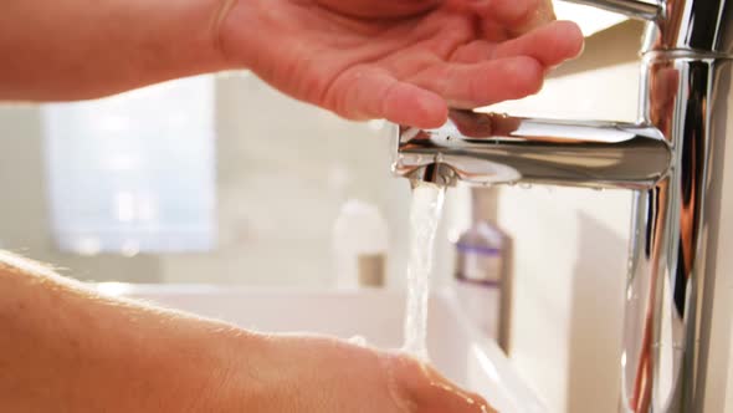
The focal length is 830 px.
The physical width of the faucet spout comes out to 2.9 cm.
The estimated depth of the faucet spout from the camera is 38.3 cm.
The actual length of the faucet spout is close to 12.6 cm.
